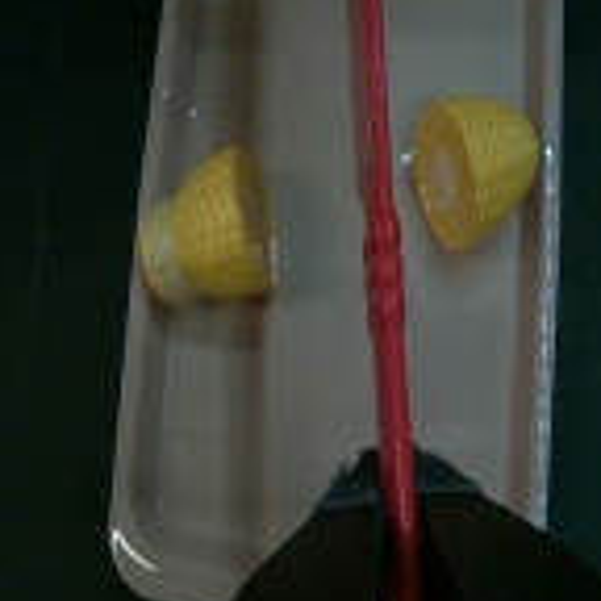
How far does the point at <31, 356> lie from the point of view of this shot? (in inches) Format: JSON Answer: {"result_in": 10.0}
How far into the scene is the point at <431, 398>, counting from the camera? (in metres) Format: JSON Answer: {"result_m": 0.230}
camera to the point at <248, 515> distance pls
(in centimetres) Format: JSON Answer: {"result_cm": 22.8}
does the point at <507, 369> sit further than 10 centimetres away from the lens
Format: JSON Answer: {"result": true}
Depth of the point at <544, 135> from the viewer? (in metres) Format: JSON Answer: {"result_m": 0.234}
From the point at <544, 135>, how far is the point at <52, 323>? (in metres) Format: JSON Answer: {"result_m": 0.189}
